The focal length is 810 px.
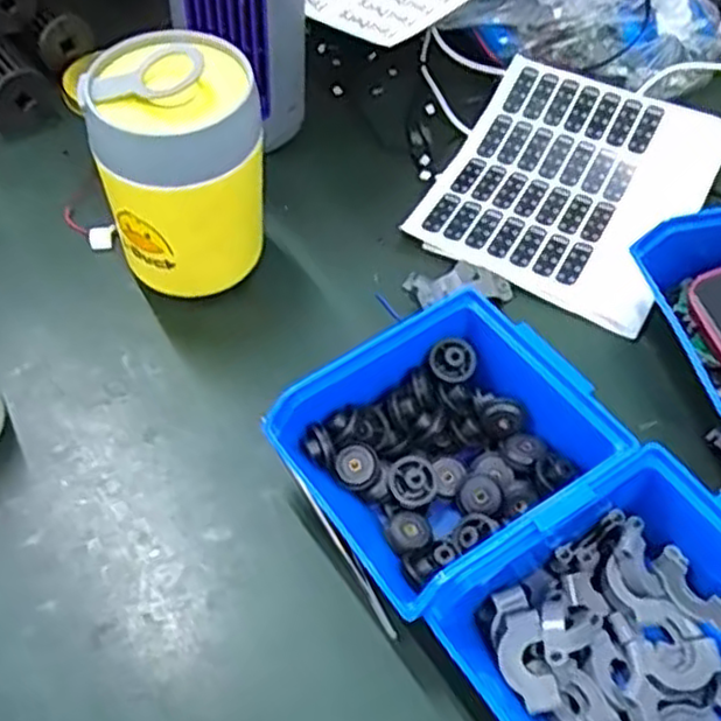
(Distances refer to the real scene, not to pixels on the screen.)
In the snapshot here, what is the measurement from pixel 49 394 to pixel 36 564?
10.3 centimetres

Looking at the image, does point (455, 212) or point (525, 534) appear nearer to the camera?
point (525, 534)

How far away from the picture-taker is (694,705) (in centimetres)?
36.8

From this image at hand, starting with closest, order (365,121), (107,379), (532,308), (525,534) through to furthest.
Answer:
1. (525,534)
2. (107,379)
3. (532,308)
4. (365,121)

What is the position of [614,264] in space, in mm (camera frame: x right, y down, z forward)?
(157, -60, 520)

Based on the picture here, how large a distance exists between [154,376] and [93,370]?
0.037 metres

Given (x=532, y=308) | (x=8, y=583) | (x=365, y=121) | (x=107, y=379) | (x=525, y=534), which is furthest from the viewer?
(x=365, y=121)

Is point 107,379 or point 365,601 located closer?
point 365,601

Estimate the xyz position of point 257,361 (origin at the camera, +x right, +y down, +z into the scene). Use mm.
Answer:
(-63, 0, 490)

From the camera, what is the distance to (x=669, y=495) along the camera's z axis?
1.259 ft

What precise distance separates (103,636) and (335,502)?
0.129m

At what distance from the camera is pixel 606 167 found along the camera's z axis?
1.882 feet

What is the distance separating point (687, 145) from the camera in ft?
1.876

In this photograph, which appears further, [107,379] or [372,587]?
[107,379]

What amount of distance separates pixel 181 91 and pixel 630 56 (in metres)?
0.361

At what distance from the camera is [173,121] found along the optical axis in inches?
16.28

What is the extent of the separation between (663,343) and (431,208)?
0.170 meters

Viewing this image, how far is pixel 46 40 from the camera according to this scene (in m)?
0.604

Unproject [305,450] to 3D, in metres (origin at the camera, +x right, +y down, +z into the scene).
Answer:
(-0.028, 0.046, 0.407)

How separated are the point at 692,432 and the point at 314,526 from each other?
0.214 m

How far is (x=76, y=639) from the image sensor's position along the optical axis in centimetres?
37.6

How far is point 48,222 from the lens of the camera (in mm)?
542

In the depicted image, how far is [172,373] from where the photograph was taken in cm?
47.3
